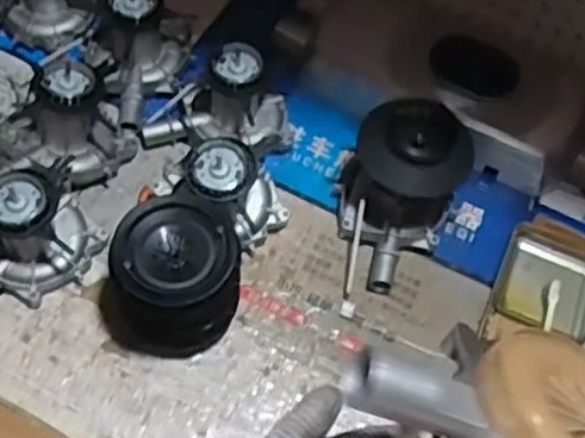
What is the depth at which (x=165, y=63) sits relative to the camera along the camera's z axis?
32.62 inches

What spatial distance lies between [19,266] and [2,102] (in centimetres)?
21.9

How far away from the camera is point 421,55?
791mm

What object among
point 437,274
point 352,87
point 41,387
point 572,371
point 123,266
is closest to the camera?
point 572,371

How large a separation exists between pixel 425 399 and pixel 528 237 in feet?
1.788

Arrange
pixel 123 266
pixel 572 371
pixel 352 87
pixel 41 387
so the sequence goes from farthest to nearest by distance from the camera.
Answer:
1. pixel 352 87
2. pixel 41 387
3. pixel 123 266
4. pixel 572 371

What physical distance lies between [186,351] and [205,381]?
0.034 metres

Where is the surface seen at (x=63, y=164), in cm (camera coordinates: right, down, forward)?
(-21.0, -5.0, 68.2)

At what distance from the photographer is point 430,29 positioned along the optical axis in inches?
32.20

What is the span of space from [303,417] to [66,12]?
0.654 meters

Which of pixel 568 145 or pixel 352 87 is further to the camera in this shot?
pixel 352 87

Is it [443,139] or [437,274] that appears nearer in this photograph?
[443,139]

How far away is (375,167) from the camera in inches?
27.02

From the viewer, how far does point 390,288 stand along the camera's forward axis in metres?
0.731

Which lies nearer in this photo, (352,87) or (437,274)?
(437,274)

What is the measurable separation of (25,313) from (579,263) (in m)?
0.555

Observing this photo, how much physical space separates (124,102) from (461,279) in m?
0.400

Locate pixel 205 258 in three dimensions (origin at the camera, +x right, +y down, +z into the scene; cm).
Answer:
(-7.2, 3.3, 61.9)

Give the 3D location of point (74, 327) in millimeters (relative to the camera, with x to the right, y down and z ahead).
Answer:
(-206, 103, 703)

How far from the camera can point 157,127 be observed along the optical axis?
78.7cm

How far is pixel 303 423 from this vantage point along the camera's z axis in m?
0.333

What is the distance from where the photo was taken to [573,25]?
2.587 ft

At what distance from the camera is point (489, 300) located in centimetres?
75.3
